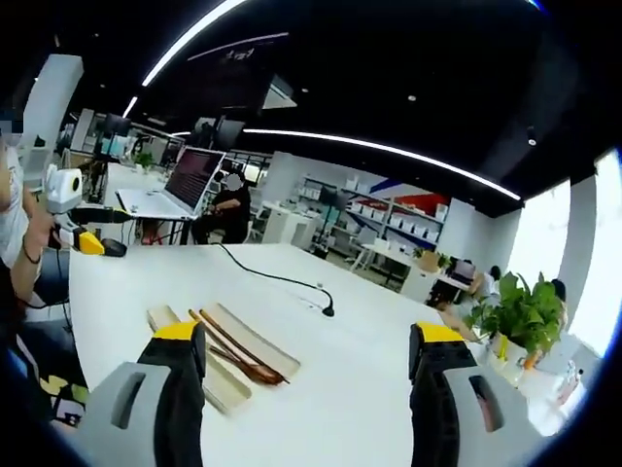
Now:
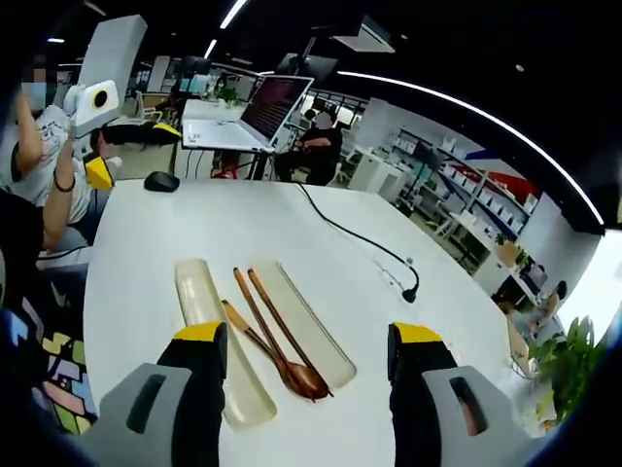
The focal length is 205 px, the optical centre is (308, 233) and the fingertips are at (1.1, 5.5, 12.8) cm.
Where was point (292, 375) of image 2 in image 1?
[253, 370]
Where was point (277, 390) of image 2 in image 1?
[246, 382]
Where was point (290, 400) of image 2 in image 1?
[258, 387]
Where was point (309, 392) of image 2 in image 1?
[271, 380]
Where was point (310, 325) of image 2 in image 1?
[255, 340]
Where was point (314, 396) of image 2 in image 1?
[275, 382]
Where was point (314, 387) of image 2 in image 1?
[273, 377]
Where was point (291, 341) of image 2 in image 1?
[244, 351]
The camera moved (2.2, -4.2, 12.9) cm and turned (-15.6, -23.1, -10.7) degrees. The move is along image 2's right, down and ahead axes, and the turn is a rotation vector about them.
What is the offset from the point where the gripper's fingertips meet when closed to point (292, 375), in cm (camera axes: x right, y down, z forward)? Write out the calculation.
In image 1: (253, 370)
Lens distortion: significant, but it mostly cancels in the depth
With the camera's turn undone = (253, 370) rotated by (15.6, 23.1, 10.7) degrees = (323, 293)
Parallax in y = 293 - 375 = -82 px
Pixels from centre = 293 - 233 = 60 px
Depth = (focal length × move down - pixels from centre × move ahead) / parallax = (205 × (-4.2) - 60 × 12.9) / (-82) = (-861 - 774) / (-82) = -1635 / (-82) = 19.9 cm
Right of the camera ≈ -1.9 cm
Down from the camera ≈ 16.6 cm
Offset = (right, down, depth) - fingertips = (-1.9, 16.6, 19.9) - (1.1, 5.5, 12.8) = (-3.0, 11.1, 7.1) cm
Between the fingers? no
